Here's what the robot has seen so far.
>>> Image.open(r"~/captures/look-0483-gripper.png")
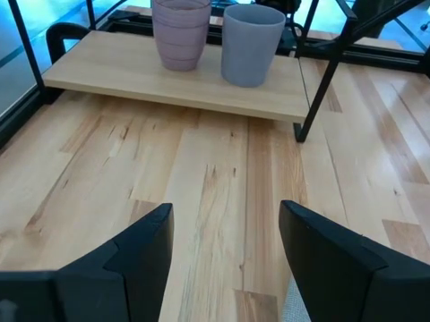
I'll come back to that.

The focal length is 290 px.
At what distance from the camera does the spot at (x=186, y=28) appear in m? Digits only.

0.400

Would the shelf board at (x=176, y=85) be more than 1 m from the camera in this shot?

Nope.

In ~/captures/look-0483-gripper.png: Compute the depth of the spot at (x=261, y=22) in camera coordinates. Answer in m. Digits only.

0.446

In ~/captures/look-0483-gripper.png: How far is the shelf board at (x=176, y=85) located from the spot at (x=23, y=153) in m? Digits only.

0.231

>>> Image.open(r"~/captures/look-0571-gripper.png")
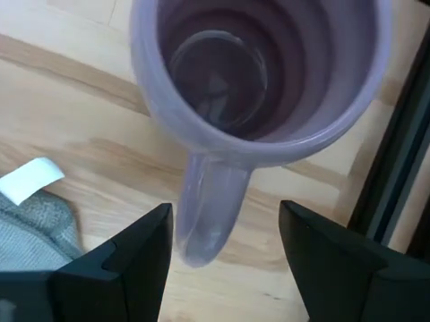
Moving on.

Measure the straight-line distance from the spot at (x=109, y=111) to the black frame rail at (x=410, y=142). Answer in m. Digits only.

0.206

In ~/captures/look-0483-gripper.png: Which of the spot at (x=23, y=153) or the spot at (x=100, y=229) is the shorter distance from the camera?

spot at (x=100, y=229)

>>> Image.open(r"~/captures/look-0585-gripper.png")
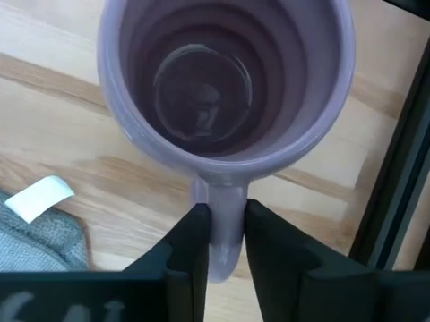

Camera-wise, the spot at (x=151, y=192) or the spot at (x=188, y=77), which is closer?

spot at (x=188, y=77)

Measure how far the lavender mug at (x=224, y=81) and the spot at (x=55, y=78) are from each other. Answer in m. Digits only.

0.110

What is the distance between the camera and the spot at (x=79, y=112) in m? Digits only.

0.181

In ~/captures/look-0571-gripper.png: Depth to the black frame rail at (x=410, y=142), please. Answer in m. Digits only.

0.209

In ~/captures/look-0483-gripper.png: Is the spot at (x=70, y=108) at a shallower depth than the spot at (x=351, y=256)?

Nope.

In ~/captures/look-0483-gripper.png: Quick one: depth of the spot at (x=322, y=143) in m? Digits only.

0.455

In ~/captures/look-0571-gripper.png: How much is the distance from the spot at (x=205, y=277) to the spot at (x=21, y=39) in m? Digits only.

0.194

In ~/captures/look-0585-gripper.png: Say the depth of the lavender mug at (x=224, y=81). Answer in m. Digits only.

0.152

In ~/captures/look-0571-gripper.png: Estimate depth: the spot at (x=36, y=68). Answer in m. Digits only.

0.171

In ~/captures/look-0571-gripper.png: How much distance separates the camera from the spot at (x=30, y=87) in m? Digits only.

0.172

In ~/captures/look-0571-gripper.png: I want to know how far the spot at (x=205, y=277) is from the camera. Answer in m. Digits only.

0.202

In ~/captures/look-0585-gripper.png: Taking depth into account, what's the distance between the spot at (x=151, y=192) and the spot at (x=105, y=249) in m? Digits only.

0.049

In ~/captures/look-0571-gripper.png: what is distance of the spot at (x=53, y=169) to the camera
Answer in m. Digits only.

0.172

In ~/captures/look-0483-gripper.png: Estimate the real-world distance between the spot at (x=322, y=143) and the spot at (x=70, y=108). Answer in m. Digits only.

0.394

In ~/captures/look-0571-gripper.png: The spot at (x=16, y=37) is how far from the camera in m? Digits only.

0.168

